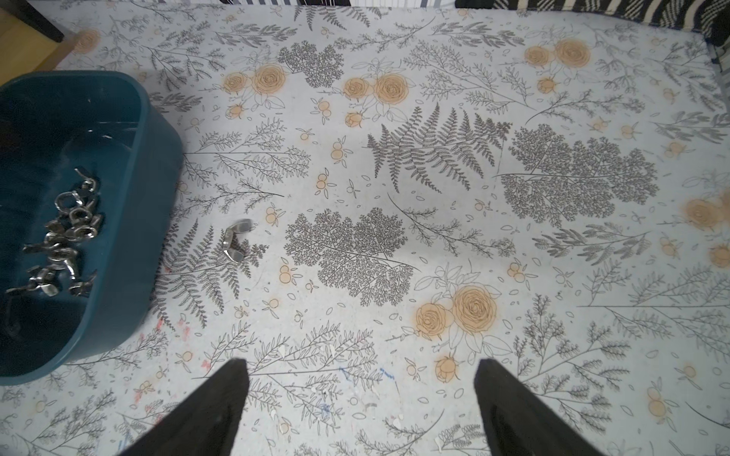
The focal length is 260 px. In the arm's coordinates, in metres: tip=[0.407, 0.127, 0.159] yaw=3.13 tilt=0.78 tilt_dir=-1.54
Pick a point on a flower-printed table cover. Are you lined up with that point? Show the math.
Flower-printed table cover: pixel (475, 170)
Going straight down, the gripper lands at: (369, 341)
Error right in the picture ≈ 0.111 m
Error up in the picture ≈ 0.155 m
Picture right, in the arm's axes = (cos(yaw), sin(yaw)) = (cos(3.13), sin(3.13)) = (-1.000, 0.012)
Picture up, in the arm's axes = (-sin(yaw), cos(yaw)) = (-0.012, -1.000)
Move = error right × picture right + error up × picture up = 0.111 × (-1.000, 0.012) + 0.155 × (-0.012, -1.000) = (-0.113, -0.154) m
New position = tip + move = (0.407, 0.127) + (-0.113, -0.154) = (0.294, -0.027) m
Length of the move = √((-0.113)² + (-0.154)²) = 0.191 m
Lined up (within 0.02 m)? 0.191 ≥ 0.02, so no
